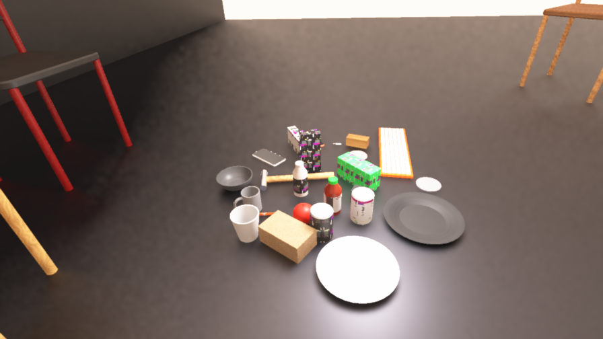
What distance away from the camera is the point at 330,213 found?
3.104 feet

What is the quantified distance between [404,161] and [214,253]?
859 mm

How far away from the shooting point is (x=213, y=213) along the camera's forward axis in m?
1.136

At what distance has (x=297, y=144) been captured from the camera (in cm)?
143.6

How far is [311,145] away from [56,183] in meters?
1.110

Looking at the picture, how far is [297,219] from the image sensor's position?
1037 millimetres

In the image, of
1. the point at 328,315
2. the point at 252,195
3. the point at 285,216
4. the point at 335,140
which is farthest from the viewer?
the point at 335,140

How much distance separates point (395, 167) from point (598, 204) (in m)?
0.694

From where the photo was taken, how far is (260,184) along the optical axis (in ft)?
4.100

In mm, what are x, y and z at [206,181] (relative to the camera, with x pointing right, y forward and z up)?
(-396, 1306, -52)

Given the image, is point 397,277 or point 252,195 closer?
point 397,277

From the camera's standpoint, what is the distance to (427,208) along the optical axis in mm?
1104

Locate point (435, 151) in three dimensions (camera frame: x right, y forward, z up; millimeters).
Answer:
(617, 1439, 85)

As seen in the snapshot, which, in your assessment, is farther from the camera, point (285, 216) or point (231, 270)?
point (285, 216)

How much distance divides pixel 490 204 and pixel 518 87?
4.619 feet

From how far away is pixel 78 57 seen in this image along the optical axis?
1.291 meters

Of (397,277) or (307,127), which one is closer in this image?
(397,277)

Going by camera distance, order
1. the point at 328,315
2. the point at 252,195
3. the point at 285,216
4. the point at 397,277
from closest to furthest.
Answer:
the point at 328,315
the point at 397,277
the point at 285,216
the point at 252,195

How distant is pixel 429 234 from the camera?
100.2 cm

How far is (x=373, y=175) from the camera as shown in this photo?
3.792 ft

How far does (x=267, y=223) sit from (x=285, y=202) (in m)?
0.200

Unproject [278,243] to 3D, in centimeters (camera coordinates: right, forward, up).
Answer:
(-7.0, 94.7, -22.6)

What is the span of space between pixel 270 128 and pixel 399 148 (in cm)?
68.9
